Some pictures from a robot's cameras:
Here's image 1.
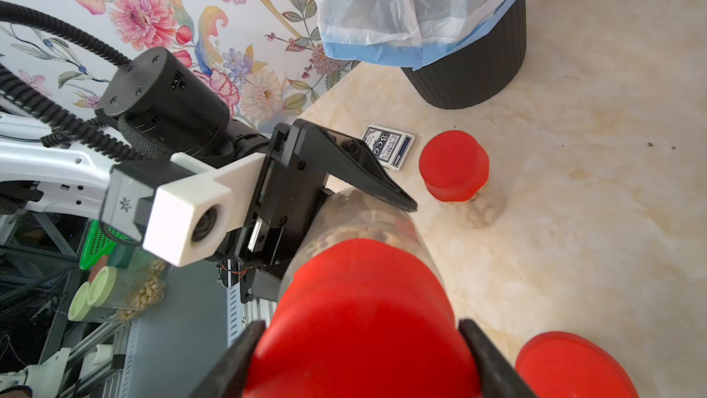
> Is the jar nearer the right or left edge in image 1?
right
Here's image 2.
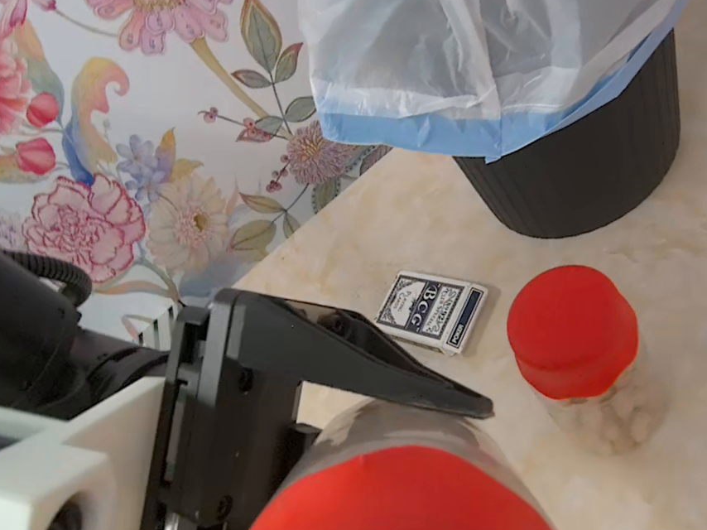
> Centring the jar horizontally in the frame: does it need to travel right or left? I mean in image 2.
left
